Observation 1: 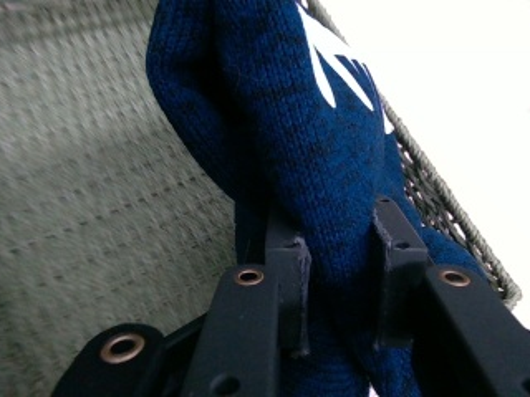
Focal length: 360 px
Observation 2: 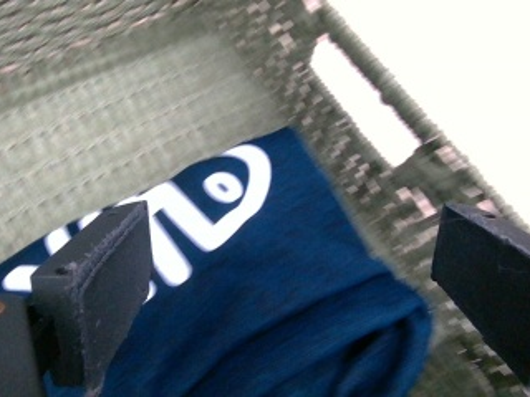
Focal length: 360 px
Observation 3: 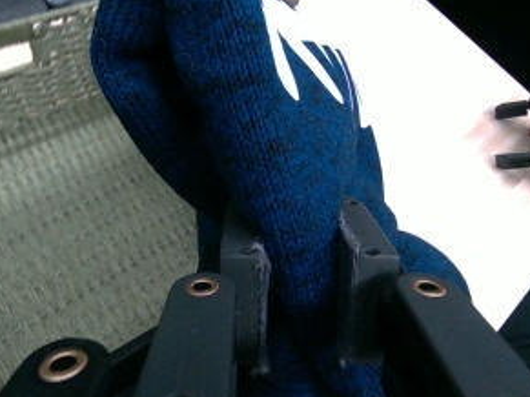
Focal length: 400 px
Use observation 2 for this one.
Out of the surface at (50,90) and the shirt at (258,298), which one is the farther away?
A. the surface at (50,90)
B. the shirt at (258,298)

A

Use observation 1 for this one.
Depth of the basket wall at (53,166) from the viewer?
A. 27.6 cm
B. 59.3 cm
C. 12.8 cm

A

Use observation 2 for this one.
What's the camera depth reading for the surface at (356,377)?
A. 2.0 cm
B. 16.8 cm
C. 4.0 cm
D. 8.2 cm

B

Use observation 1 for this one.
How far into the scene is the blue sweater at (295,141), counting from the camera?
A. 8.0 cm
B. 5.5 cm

A

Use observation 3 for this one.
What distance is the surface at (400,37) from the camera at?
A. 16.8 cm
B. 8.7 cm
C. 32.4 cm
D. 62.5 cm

D

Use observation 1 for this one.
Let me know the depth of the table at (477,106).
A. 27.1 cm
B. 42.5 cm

B

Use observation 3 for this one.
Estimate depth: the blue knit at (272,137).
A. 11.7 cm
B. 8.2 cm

B

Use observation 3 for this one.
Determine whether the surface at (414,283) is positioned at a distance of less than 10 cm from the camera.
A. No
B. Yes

B

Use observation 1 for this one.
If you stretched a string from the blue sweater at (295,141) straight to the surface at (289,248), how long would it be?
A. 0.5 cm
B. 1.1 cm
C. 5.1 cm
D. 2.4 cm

D

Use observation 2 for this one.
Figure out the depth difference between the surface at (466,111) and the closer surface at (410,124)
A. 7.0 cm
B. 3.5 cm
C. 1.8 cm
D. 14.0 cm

D

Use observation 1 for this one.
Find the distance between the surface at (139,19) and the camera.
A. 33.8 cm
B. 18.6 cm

A

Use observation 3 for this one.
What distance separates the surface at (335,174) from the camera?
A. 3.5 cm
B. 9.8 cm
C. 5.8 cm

B

